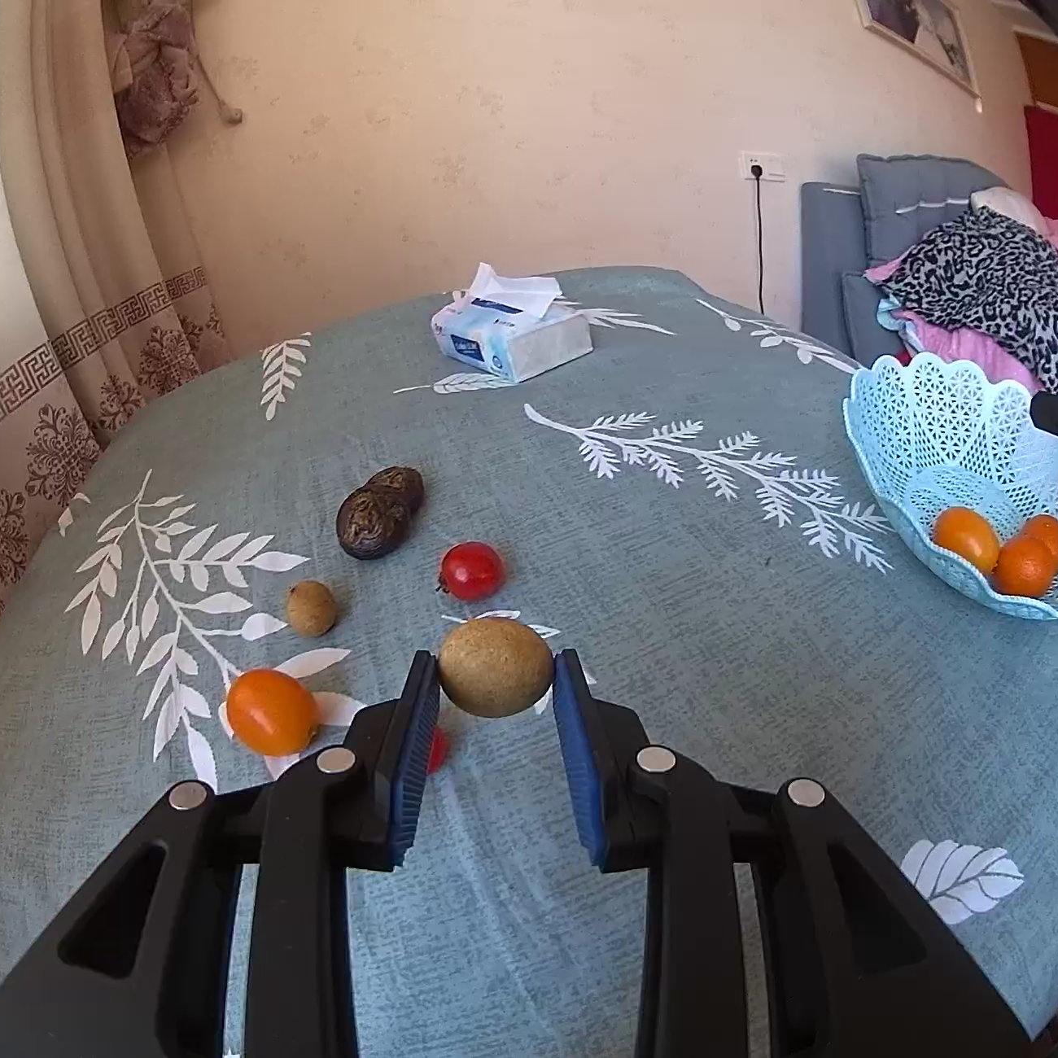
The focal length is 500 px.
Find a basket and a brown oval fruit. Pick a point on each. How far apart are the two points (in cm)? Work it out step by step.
Basket: at (908, 424), depth ≈ 24.9 cm
Brown oval fruit: at (495, 668), depth ≈ 11.2 cm
Difference in the image plane ≈ 30.0 cm
Depth difference = 24.9 − 11.2 = 13.7 cm
Total distance = √(difference in the image plane² + depth difference²) = √(30.0² + 13.7²) = 33.0 cm
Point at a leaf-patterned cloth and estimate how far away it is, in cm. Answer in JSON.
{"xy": [664, 652], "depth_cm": 20.2}
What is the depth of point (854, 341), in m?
1.17
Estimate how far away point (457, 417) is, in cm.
37.1
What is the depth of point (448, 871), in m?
0.15
